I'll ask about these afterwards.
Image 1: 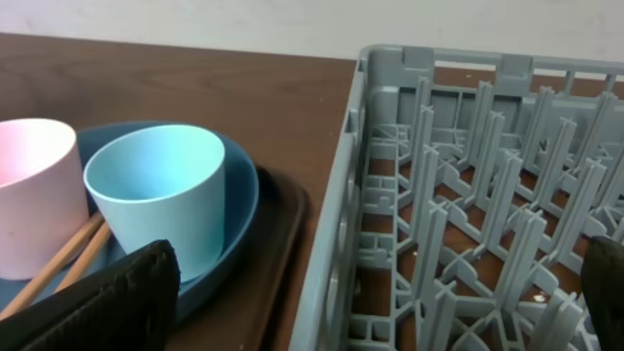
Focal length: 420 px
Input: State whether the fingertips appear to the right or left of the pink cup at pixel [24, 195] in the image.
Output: Right.
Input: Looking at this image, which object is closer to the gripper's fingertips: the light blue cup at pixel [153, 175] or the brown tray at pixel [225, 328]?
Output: The brown tray.
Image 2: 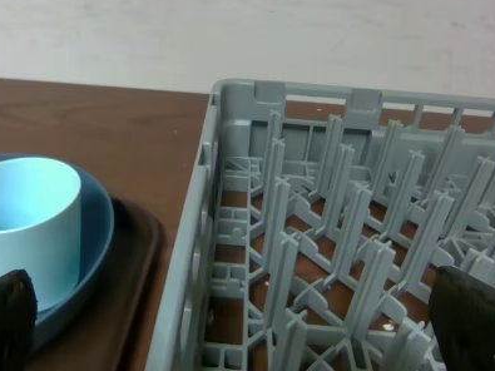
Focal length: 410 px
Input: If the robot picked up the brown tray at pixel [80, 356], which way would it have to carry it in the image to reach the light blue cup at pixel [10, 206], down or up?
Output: Up.
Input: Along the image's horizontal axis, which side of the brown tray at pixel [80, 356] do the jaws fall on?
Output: Right.
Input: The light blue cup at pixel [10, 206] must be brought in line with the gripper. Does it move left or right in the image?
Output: Right.
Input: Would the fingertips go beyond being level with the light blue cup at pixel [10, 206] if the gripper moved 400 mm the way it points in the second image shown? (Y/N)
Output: Y.
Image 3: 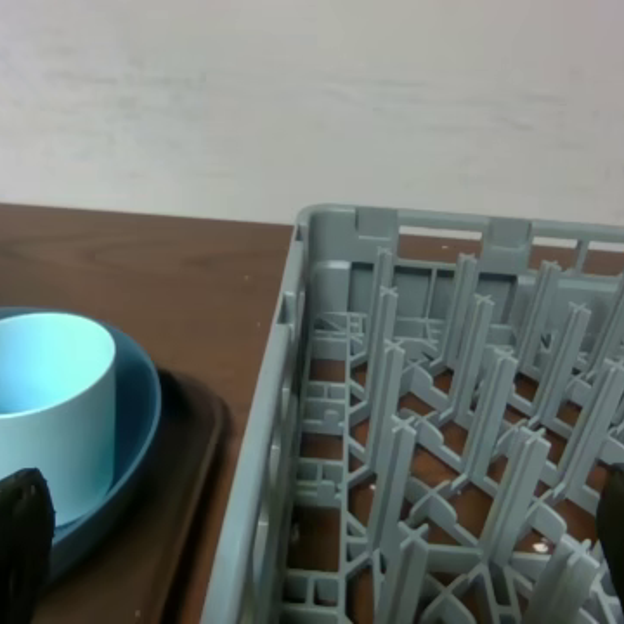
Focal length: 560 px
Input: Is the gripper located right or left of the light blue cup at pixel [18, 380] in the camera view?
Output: Right.
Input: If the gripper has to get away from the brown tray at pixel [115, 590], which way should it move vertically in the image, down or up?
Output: Up.
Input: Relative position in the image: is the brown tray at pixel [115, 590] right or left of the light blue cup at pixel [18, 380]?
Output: Right.
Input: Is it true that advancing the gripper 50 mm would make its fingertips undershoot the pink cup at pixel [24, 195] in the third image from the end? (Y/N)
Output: Y.
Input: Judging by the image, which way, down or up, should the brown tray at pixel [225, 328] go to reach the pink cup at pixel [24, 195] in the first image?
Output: Up.
